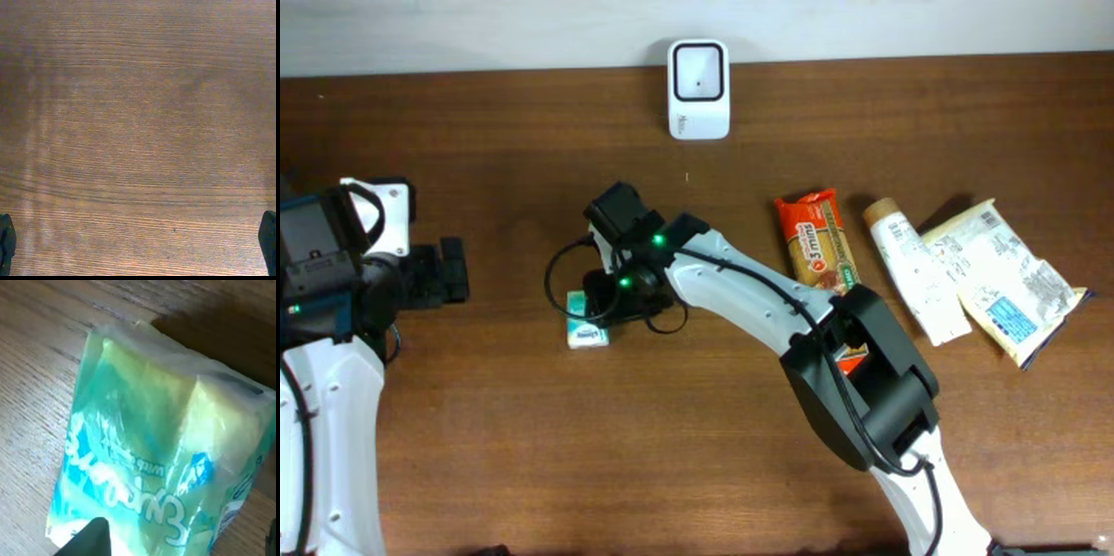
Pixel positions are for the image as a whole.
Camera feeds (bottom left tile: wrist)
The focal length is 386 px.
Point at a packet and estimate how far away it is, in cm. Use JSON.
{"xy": [160, 464], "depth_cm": 9.2}
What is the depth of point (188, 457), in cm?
8.9
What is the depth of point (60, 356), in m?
0.14
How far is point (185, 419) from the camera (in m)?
0.09
